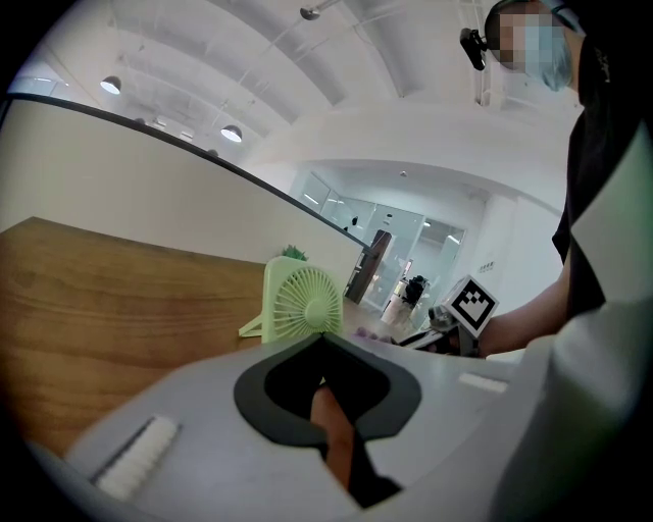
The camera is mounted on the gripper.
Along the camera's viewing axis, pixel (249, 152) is 3.98m out.
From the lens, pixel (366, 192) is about 3.63m away.
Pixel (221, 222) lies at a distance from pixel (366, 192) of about 3.86m.
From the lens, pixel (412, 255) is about 3.16m away.
